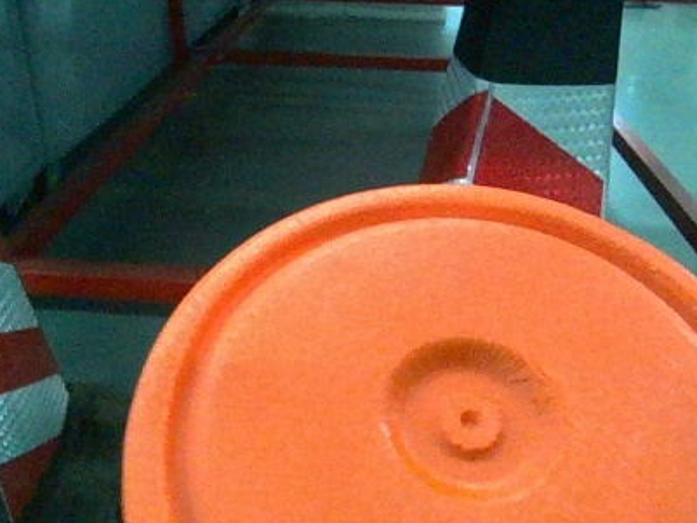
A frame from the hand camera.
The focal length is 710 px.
From where the picture was taken, the large orange round capacitor located at (x=480, y=450) is about 63 mm away.
Point (x=6, y=315) has a depth from the camera of 646 mm.
The actual distance between point (x=581, y=145) and point (x=508, y=515) is close to 515 mm.
The camera is separated from point (x=508, y=515) by 63 mm.
The camera sees point (x=581, y=145) at a depth of 539 mm.
